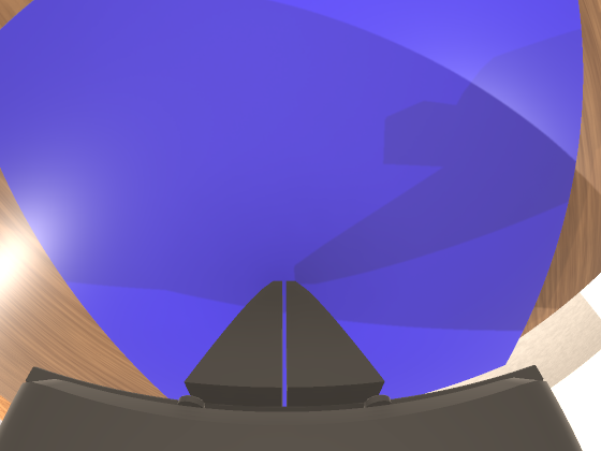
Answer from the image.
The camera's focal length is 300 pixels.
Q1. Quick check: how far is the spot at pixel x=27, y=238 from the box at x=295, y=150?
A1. approximately 146 mm

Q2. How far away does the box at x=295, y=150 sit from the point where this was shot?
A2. approximately 78 mm

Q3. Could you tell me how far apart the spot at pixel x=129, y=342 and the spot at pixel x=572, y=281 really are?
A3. approximately 276 mm

